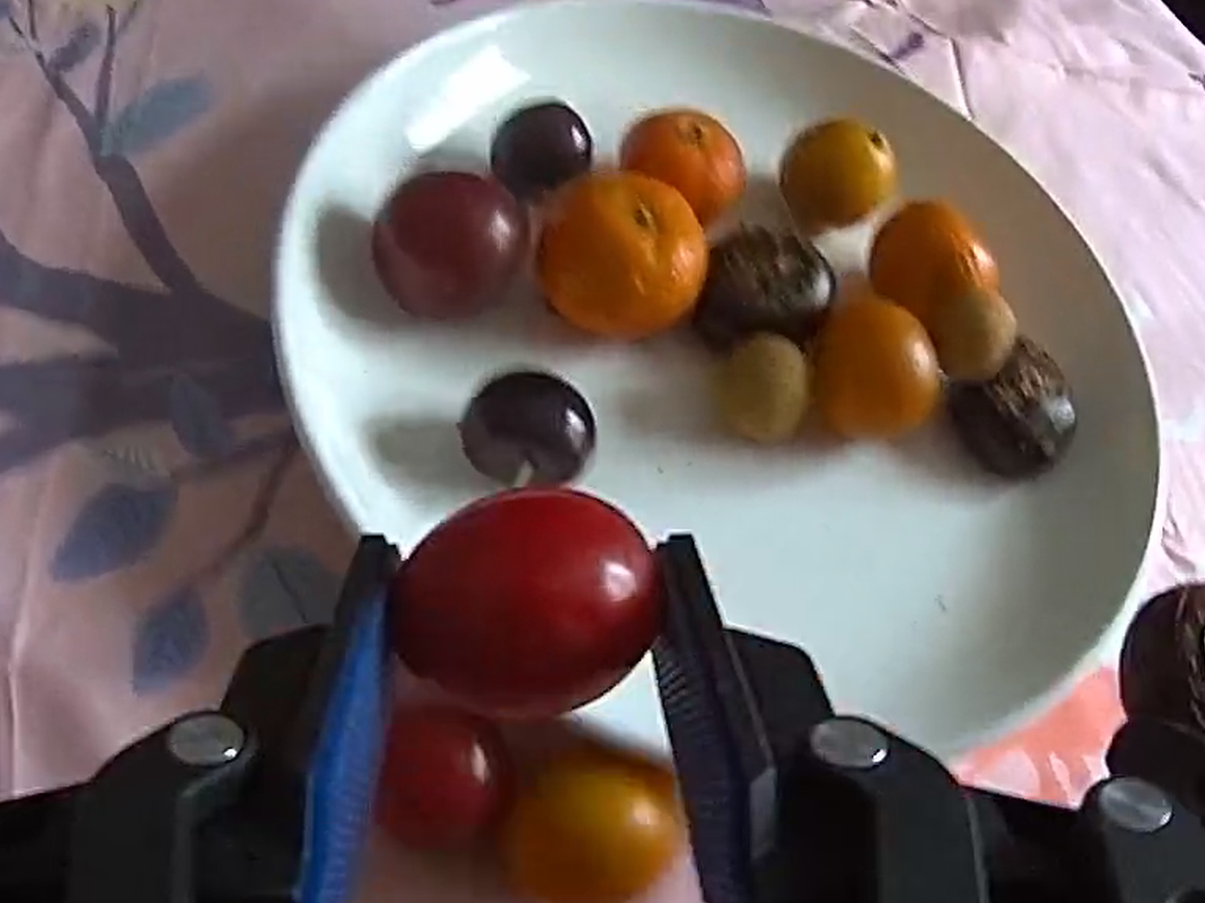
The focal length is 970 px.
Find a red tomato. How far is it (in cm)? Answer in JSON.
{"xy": [525, 603], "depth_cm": 10.7}
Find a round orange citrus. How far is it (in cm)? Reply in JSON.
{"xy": [621, 242], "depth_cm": 23.9}
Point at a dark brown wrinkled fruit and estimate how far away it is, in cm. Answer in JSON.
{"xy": [1014, 418], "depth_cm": 24.2}
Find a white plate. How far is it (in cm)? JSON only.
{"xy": [944, 595], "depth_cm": 22.8}
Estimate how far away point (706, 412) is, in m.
0.25
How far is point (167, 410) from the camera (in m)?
0.23
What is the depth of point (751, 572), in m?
0.23
